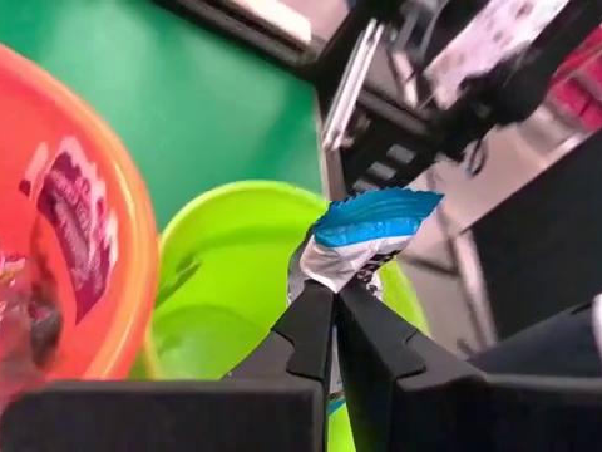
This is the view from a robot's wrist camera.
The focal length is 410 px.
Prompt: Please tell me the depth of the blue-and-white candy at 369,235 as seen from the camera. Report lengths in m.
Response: Roughly 0.101m.

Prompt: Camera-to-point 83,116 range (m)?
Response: About 0.149m.

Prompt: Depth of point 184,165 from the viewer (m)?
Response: Depth: 0.344m.

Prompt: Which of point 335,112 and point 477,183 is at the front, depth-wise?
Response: Point 335,112, I think.

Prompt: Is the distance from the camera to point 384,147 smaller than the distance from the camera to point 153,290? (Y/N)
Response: N

